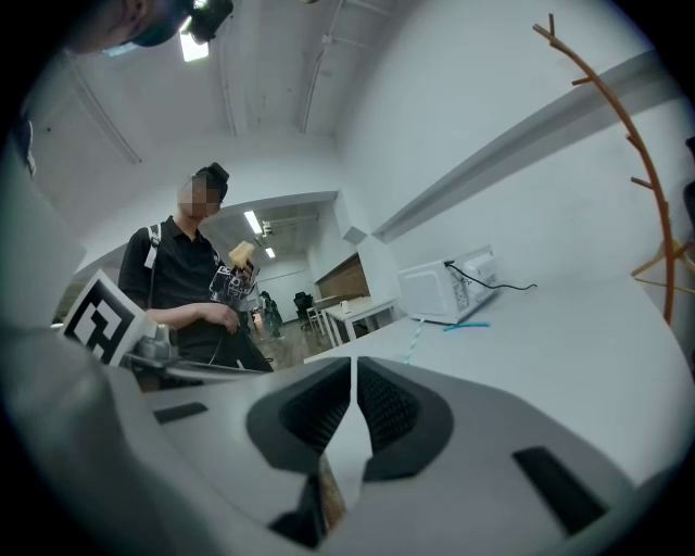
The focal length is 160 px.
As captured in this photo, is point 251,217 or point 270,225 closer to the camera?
point 251,217

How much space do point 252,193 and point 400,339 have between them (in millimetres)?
1906

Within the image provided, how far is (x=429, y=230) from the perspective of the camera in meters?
1.212

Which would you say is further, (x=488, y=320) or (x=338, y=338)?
(x=338, y=338)

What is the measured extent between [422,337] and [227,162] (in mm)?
2462

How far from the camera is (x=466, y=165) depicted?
71.3cm

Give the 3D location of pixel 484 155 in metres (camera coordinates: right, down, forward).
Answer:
(0.717, -0.661, 0.614)

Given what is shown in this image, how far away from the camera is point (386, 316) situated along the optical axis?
1900mm

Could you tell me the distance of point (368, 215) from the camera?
5.597 ft

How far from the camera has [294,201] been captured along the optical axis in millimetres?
1780

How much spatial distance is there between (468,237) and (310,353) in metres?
2.804

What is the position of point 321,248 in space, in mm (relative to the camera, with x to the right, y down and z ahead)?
(-789, -777, 4180)

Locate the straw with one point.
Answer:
(413,342)

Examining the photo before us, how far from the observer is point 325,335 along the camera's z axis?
3527 mm

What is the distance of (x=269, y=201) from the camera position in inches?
62.87

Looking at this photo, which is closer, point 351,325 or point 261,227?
point 351,325

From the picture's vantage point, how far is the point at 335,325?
2.036 meters

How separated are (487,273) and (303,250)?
549.0cm
